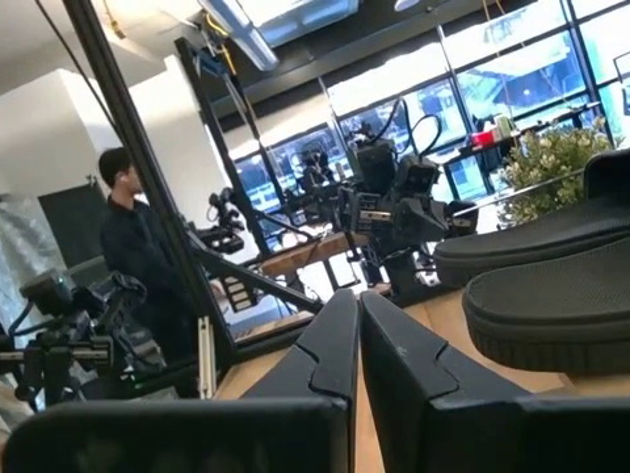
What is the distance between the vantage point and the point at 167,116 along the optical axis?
4.131 meters

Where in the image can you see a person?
(133,250)

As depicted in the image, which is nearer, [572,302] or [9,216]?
[572,302]

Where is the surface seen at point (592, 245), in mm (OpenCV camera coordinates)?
(169, 5, 252)

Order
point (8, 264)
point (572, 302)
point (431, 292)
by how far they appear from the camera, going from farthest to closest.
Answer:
point (8, 264)
point (431, 292)
point (572, 302)

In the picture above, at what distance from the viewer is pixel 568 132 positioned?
538 millimetres

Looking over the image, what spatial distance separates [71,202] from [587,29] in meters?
4.880

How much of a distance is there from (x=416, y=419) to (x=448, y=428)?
0.037 ft

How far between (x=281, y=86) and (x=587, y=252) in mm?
4429

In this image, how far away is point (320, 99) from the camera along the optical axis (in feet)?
14.197

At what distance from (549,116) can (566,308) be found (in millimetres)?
4501

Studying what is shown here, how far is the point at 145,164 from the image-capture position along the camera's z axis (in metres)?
0.782

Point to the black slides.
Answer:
[618,284]

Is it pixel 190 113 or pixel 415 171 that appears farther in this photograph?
pixel 190 113

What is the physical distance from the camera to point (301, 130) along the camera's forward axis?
4372 millimetres

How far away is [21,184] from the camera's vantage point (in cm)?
388.5

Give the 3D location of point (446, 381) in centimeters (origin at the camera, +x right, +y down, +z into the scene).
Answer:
(2.0, 2.1, 6.2)

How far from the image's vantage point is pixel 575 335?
6.85 inches

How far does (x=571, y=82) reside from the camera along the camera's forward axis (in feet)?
12.849
